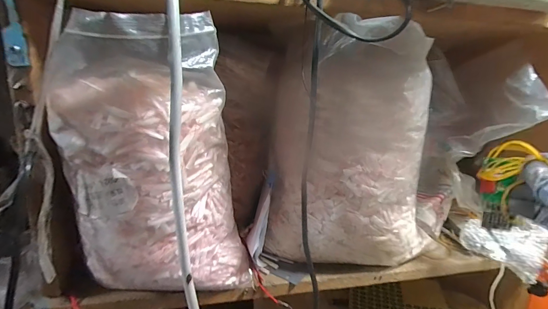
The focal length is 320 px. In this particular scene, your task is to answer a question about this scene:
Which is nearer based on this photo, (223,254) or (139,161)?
(139,161)

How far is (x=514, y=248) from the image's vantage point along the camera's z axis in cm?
37.4

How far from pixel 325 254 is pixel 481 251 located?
200mm

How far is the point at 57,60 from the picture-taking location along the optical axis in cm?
25.3

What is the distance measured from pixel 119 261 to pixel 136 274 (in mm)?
20

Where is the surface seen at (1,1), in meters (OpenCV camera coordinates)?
(-0.216, -0.121, 0.261)

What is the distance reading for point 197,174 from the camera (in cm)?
30.2

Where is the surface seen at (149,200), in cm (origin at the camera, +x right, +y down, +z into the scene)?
(-10.8, 4.0, 28.3)

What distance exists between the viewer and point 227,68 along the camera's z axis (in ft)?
1.244

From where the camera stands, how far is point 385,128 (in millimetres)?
300

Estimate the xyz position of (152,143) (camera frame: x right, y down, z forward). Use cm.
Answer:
(-10.3, -1.0, 27.6)

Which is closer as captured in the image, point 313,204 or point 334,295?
point 313,204

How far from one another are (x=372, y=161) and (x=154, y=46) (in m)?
0.218

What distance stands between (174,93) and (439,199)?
0.391 meters

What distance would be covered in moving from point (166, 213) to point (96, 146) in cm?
8.2

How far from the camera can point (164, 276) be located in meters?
0.310

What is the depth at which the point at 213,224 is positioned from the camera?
1.067 ft

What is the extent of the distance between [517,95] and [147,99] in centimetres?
41.5

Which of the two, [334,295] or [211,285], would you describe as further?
[334,295]

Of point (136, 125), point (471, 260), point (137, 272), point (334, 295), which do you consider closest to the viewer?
point (136, 125)

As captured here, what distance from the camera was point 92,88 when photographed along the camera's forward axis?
0.265 meters

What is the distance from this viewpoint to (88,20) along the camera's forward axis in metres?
0.227

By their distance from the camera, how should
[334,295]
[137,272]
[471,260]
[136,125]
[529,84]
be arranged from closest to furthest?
[136,125]
[137,272]
[529,84]
[471,260]
[334,295]
